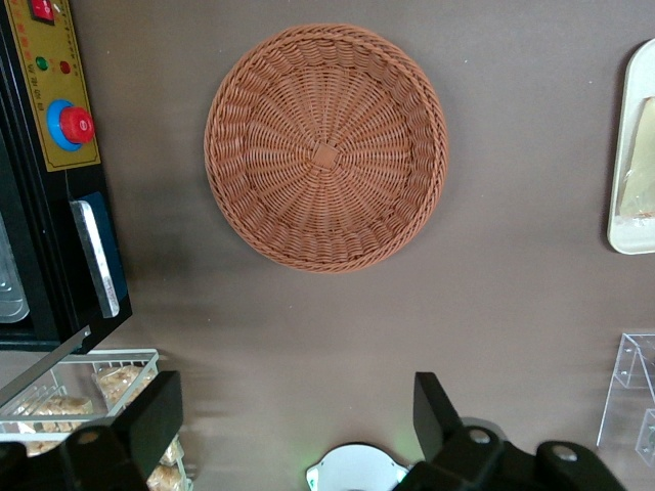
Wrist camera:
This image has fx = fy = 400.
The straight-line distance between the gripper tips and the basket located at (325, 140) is 0.390m.
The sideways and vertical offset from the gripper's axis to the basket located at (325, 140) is 0.009m to the right and 0.133m up.
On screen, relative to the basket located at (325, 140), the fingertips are lower.
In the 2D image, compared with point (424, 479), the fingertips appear higher.
